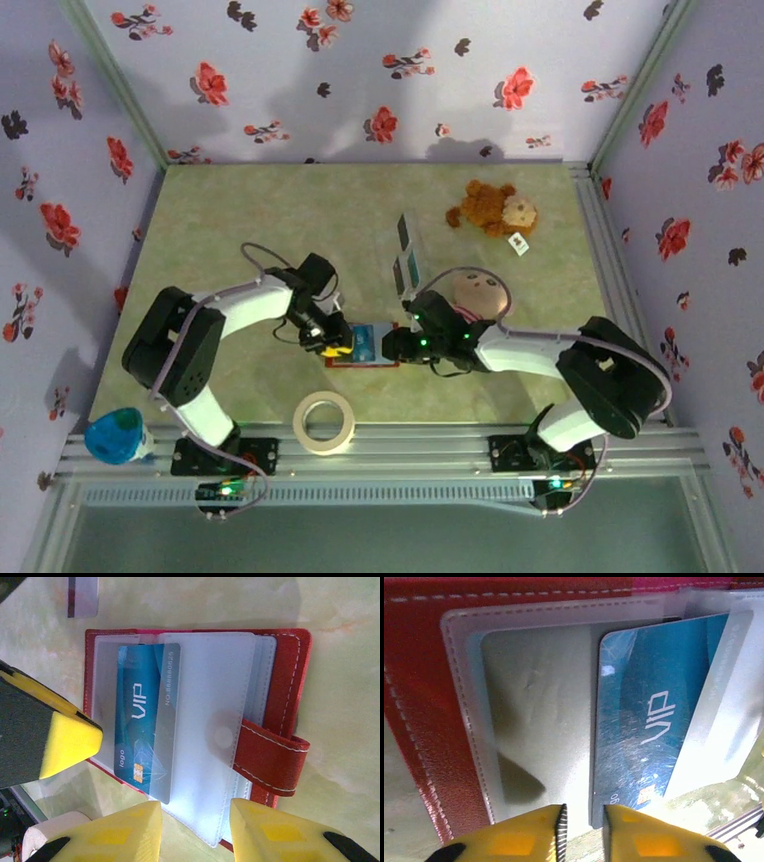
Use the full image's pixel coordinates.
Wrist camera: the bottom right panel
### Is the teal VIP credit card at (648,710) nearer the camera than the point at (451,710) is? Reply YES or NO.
NO

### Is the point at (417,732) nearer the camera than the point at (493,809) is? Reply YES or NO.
YES

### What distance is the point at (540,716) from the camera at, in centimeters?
Roughly 7.8 centimeters.

